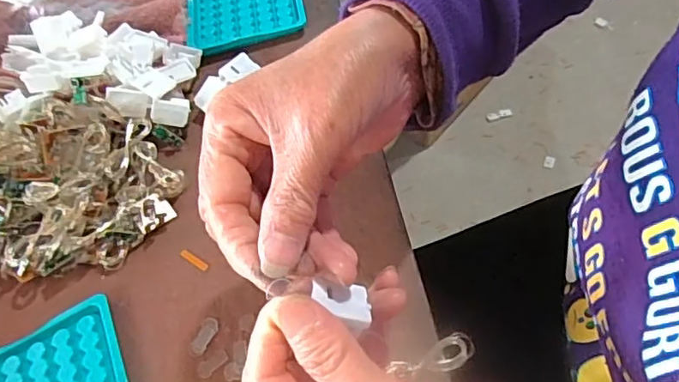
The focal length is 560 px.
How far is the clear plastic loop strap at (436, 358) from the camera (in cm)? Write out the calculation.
Opposite edges: (391, 374), (469, 337)
True size ≈ 3.7 cm
Size in the image = √((469 - 391)² + (374 - 337)²) = 86 px
Depth = focal length × true size / size in the image = 560 × 3.7 / 86 = 24.1 cm
